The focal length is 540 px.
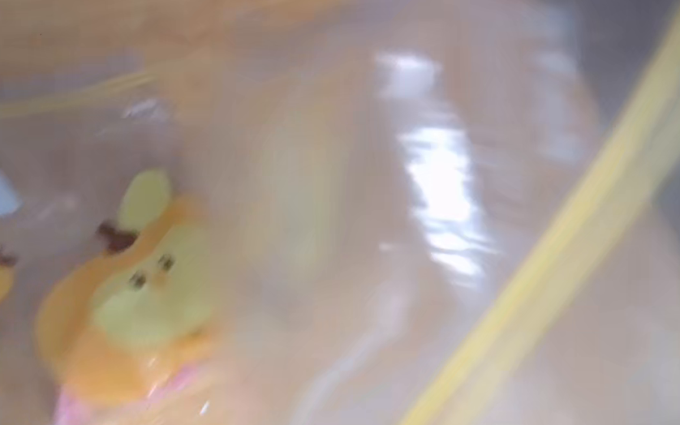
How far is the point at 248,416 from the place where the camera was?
1.045 feet

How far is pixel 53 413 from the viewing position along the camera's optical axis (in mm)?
274

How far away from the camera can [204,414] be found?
30.4cm

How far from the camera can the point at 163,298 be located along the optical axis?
1.000 ft

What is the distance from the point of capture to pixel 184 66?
41.2 cm

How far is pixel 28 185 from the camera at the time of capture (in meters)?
0.323

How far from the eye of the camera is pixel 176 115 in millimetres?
390

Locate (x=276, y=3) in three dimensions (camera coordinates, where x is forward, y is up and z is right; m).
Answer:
(0.478, 0.155, -0.052)

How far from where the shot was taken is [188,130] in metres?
0.389

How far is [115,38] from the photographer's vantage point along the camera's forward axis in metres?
0.399

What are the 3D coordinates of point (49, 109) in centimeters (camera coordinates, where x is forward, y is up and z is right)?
(35.2, 5.7, -18.2)
